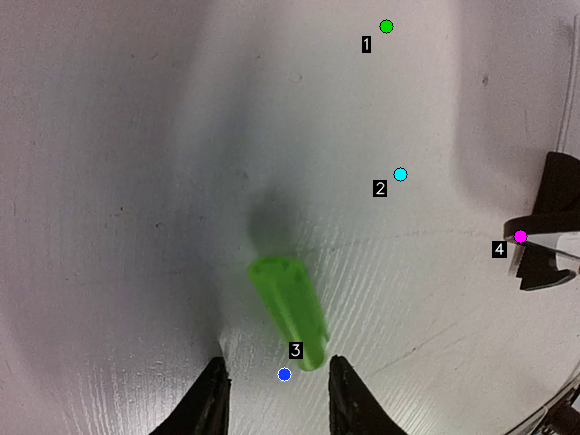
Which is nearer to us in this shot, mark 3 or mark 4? Mark 4
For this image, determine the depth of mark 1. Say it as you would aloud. Eight centimetres
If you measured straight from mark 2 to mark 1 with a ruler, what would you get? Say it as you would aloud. Five centimetres
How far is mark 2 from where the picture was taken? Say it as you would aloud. Nine centimetres
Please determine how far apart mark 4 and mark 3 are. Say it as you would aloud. Ten centimetres
